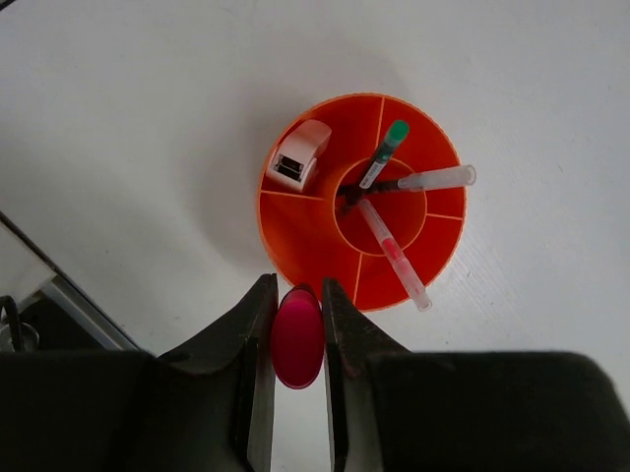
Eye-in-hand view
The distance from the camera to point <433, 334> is 39 cm.
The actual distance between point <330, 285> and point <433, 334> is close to 30 cm.
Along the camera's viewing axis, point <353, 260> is 27 cm out.
